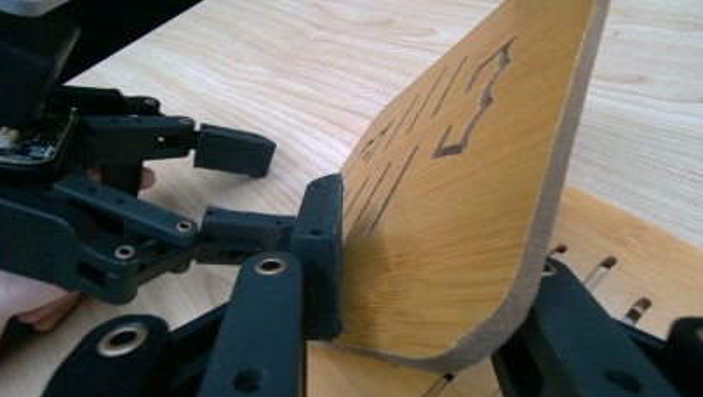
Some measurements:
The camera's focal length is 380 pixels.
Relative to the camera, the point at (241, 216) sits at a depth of 6.1in.
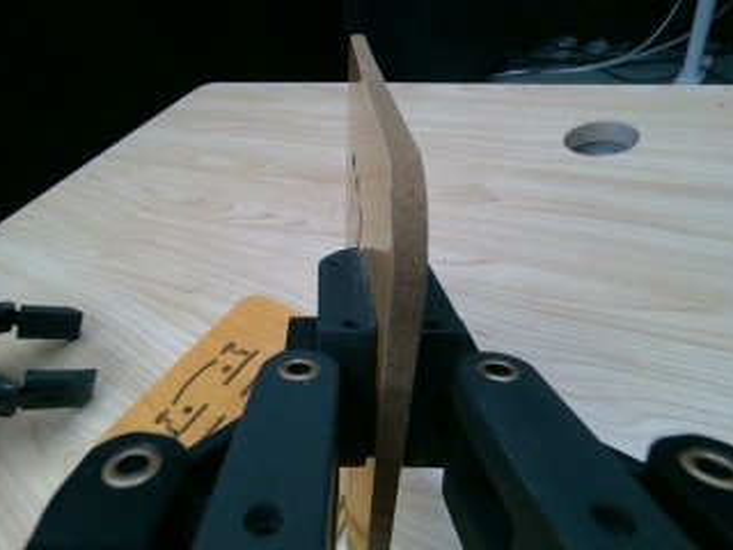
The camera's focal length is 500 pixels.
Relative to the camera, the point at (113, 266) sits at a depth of 16.0in.
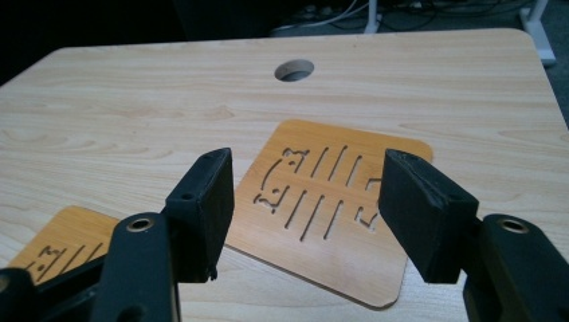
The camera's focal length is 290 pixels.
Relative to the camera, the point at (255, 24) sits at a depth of 65.8in.
